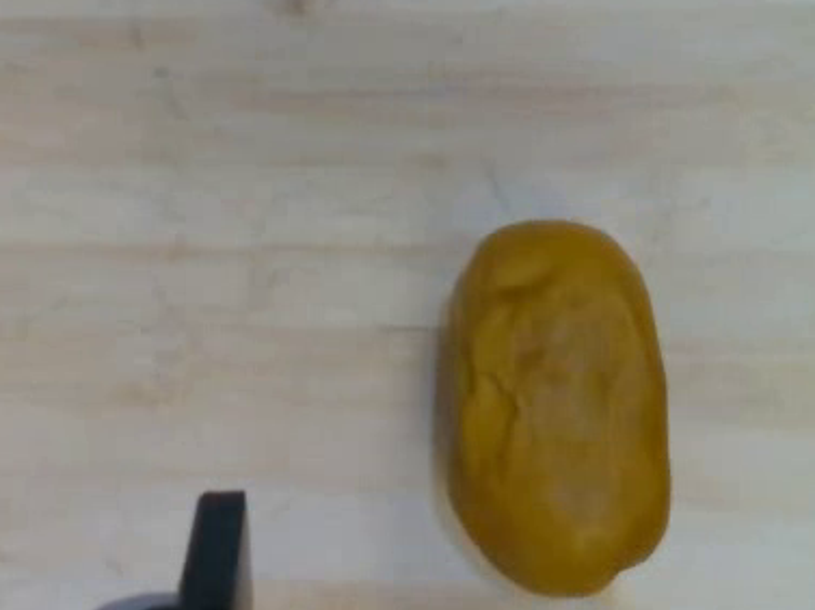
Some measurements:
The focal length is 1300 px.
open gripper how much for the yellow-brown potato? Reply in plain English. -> A gripper closing on the yellow-brown potato needs an opening of about 5.0 cm.
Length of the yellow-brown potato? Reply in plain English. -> From one end to the other, the yellow-brown potato is roughly 9.1 cm.
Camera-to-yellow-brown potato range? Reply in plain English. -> The yellow-brown potato lies at roughly 31.5 cm from the camera.
